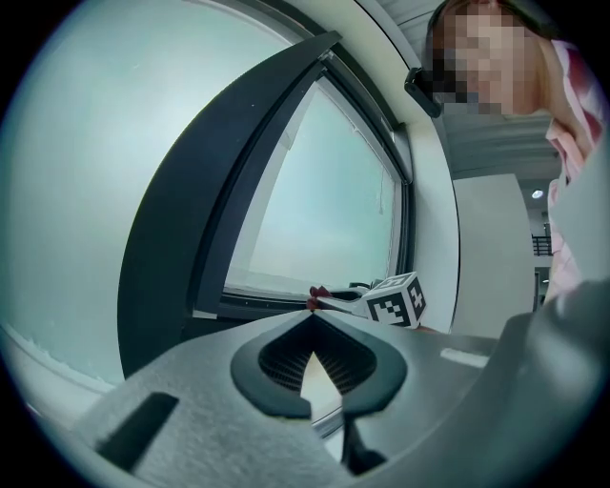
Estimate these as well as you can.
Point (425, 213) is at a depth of 73 cm.
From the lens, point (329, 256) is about 43 cm away.
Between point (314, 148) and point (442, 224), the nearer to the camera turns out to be point (314, 148).
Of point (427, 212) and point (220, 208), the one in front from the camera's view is point (220, 208).
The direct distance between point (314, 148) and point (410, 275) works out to 42 cm.
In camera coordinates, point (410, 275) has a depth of 19 cm.
